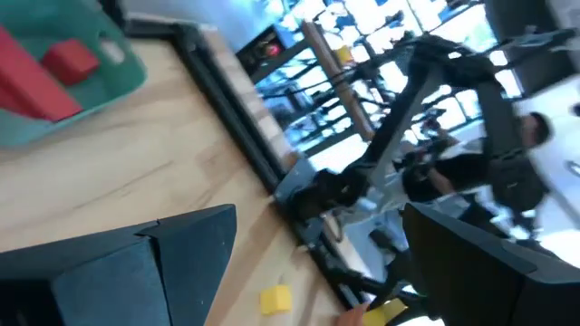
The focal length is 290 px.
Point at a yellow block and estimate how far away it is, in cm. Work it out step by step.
Pixel: (275, 295)
Endpoints: (260, 302), (291, 297)
Apparent size = sqrt((291 - 260)^2 + (302 - 297)^2) = 31 px
Real size ≈ 4.1 cm
Distance from the camera = focal length * real size / apparent size = 290 * 4.1 / 31 = 38.4 cm
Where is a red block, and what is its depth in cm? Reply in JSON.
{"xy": [69, 60], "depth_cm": 27.7}
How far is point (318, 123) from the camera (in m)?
3.024
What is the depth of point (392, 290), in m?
0.413
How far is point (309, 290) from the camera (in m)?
0.490
